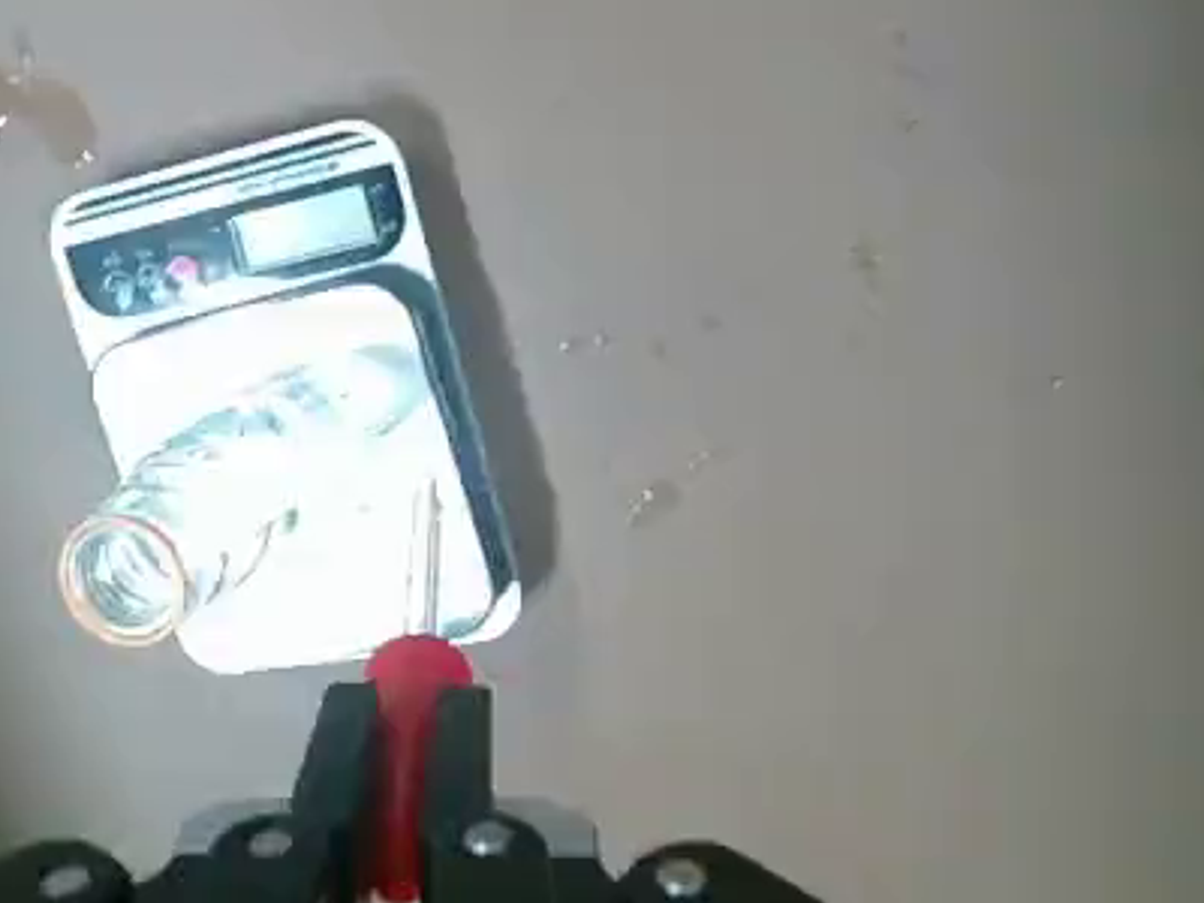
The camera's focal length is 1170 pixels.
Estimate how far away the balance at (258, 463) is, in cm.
45.7
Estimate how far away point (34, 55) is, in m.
0.46
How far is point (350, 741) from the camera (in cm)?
13.3
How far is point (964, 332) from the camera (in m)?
0.41
